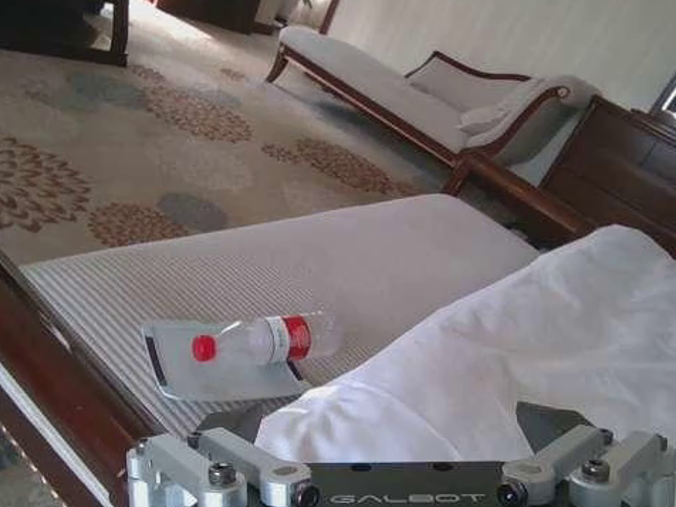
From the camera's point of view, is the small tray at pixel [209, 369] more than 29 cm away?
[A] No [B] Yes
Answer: B
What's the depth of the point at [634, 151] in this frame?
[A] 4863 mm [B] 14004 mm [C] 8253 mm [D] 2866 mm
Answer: D
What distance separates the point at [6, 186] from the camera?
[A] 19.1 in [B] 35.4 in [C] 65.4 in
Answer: C
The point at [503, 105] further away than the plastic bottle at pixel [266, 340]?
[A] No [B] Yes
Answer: B
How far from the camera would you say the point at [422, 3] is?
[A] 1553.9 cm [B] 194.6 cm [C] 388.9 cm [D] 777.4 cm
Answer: C
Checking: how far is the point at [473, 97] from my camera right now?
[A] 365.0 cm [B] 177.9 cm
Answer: A
